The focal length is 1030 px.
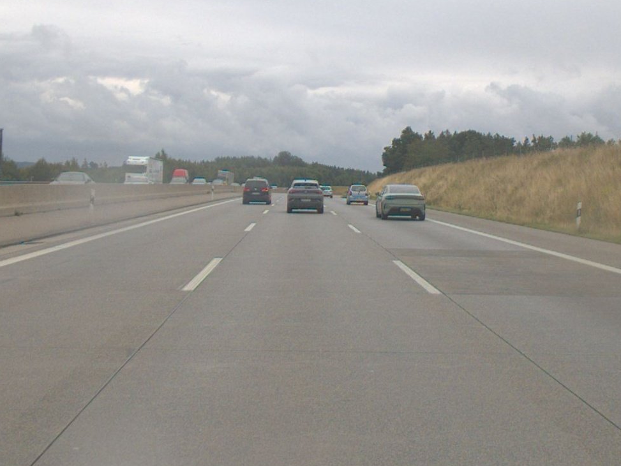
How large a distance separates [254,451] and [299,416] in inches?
32.4

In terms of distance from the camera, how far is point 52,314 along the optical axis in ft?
38.1

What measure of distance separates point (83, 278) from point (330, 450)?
10.7 metres

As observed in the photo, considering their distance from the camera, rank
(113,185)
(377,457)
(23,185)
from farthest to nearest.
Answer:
(113,185) > (23,185) > (377,457)

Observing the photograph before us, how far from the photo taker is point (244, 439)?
6.18 m

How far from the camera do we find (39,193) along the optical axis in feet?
115

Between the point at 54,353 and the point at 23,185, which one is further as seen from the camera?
the point at 23,185

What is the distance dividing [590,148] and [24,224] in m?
38.8

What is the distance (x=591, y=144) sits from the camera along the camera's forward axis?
194 ft

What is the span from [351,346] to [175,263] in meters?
9.73

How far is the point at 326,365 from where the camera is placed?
8837 millimetres

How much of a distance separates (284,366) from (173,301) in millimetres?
4640

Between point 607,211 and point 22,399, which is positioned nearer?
point 22,399

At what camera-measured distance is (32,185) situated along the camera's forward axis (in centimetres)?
3402

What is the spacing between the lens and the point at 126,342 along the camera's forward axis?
31.7 ft

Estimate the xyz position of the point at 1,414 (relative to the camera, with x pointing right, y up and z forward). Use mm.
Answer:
(-2009, -1122, 6800)

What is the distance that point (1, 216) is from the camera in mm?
29942

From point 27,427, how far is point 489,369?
390cm

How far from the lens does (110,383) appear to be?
25.7ft

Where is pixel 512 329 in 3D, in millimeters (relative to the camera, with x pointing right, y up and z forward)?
(2158, -979, 11014)

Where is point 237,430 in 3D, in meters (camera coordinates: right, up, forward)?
(-0.45, -1.16, 6.45)

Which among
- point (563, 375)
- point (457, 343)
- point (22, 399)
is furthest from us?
point (457, 343)

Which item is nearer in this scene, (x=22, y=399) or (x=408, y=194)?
(x=22, y=399)
